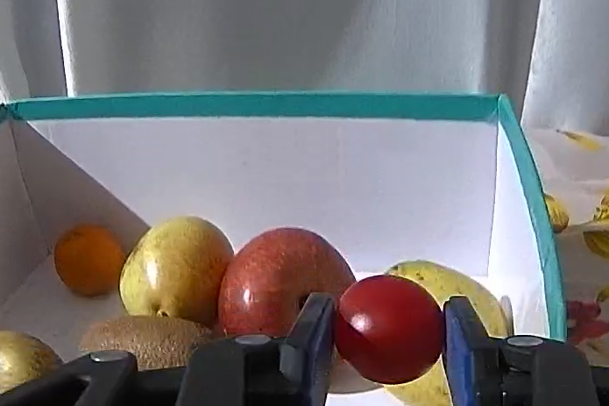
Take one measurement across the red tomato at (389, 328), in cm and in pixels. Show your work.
True size ≈ 2.4 cm
Endpoints: (389, 274), (389, 385)
Size in pixels = 385 − 274 = 111 px
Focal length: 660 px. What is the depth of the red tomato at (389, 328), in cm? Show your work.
Depth = focal length × true size / size in pixels = 660 × 2.4 / 111 = 14.3 cm
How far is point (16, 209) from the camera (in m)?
0.352
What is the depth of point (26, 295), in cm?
34.9
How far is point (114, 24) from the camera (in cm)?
42.3
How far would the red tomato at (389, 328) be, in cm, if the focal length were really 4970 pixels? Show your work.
Depth = focal length × true size / size in pixels = 4970 × 2.4 / 111 = 107.5 cm
